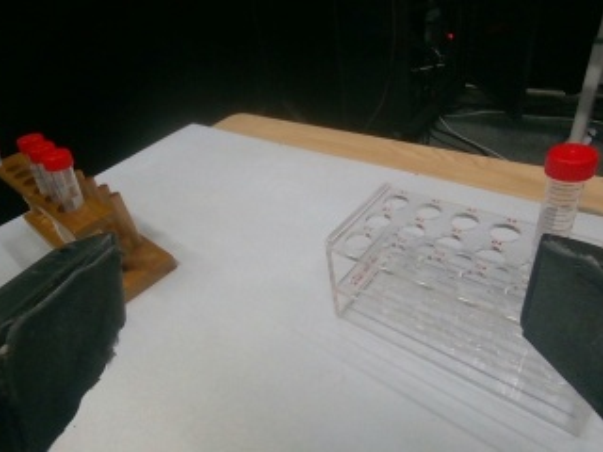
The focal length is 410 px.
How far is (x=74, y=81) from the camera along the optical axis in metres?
1.044

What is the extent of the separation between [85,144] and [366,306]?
1073mm

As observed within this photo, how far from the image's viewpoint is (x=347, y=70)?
153.6 centimetres

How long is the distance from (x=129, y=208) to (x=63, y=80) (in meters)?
0.757

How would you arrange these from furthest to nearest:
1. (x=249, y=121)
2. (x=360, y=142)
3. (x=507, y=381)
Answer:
(x=249, y=121) → (x=360, y=142) → (x=507, y=381)

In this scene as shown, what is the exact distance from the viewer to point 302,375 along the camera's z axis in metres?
0.272

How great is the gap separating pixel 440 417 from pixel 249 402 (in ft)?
0.378

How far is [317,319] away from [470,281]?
0.120 m

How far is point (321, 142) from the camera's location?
588 mm

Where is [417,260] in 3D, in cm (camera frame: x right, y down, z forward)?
(6.8, 2.1, 24.6)

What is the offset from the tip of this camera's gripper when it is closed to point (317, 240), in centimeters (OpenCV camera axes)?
(1.2, 0.7, 27.0)

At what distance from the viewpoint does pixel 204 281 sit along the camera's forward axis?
0.360 m

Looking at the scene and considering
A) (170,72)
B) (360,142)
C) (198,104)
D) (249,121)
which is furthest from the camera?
(198,104)

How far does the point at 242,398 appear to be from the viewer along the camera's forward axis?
0.264m

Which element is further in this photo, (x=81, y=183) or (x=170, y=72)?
(x=170, y=72)

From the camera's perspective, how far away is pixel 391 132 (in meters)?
1.680

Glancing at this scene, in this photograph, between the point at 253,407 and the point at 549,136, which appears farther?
the point at 549,136

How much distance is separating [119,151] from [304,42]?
791 mm

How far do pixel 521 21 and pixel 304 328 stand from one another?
1563 millimetres

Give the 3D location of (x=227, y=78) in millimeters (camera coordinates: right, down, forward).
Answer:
(-284, -564, 1545)

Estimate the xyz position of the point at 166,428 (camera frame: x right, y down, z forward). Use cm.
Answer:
(-8.6, 12.9, 25.5)

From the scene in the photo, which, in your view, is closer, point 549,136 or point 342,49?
point 342,49

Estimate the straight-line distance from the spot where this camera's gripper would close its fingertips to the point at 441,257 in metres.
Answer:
0.155

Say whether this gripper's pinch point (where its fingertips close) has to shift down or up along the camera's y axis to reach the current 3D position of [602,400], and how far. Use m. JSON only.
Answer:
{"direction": "down", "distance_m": 0.023}

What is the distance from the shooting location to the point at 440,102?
75.12 inches

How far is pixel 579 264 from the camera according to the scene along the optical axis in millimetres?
74

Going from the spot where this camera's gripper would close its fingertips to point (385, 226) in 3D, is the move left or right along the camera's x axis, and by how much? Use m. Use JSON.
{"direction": "right", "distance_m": 0.052}
